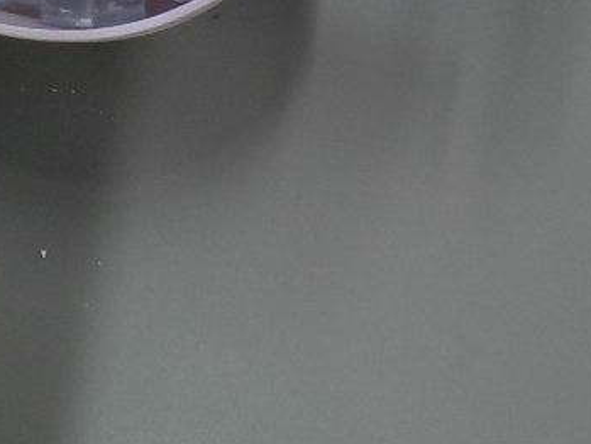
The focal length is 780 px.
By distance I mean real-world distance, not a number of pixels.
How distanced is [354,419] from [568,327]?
11.4cm

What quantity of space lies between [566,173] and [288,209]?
136 mm

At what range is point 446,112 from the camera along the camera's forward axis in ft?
1.220

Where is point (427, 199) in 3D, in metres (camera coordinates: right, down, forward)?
(0.063, -0.011, 0.372)

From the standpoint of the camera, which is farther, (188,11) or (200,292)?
(200,292)

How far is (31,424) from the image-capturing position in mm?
363

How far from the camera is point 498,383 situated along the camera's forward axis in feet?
1.230

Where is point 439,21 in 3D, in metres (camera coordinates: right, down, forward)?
(0.068, -0.095, 0.371)

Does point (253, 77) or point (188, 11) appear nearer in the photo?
point (188, 11)

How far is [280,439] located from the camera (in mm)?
369

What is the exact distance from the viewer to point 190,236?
36.6cm

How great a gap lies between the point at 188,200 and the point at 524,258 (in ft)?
0.534

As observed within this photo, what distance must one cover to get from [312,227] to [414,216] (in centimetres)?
4.9

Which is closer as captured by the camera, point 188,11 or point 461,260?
point 188,11

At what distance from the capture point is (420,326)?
372 mm

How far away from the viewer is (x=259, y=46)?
0.366 meters

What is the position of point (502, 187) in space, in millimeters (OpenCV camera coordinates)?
(100, -17, 374)

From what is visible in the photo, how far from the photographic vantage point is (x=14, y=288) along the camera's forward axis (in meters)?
0.361

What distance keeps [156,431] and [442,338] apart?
142 mm

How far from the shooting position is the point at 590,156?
1.234 feet

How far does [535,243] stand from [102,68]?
0.719 feet
